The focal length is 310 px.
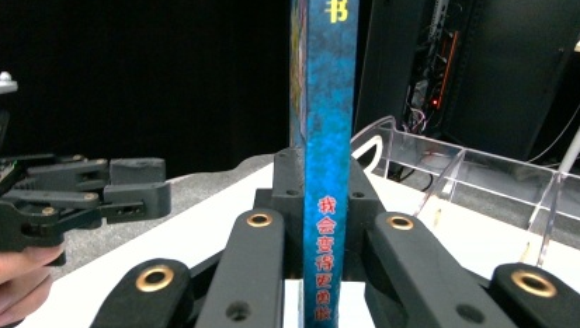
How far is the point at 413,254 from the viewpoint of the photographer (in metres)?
0.063

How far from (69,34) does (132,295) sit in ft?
3.942

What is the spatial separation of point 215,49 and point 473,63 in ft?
4.326

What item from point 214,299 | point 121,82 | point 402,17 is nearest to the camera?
point 214,299

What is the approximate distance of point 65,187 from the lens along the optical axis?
0.213 m

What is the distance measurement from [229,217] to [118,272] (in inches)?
5.68

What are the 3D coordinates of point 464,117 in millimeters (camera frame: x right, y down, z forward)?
(961, -260, 1685)

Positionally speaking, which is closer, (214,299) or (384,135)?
(214,299)

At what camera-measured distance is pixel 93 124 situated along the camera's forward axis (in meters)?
1.067

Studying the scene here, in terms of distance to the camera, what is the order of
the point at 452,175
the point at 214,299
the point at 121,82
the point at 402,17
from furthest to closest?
1. the point at 402,17
2. the point at 121,82
3. the point at 452,175
4. the point at 214,299

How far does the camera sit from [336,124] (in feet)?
0.221

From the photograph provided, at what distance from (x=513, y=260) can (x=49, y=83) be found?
1.242 m

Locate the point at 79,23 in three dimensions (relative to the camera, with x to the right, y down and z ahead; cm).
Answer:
(-67.1, -45.0, 95.8)

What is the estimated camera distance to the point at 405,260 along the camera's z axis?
62mm

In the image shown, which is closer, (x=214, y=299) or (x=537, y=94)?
(x=214, y=299)

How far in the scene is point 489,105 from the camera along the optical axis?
1.511m

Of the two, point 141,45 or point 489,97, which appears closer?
point 141,45

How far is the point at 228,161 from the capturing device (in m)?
1.500

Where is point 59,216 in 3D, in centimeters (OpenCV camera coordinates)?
(-12.6, 2.9, 16.5)

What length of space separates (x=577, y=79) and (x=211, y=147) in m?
1.705

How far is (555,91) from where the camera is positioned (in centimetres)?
118.5

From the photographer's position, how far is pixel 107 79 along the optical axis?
1.050 m

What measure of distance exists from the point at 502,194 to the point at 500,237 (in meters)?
0.109
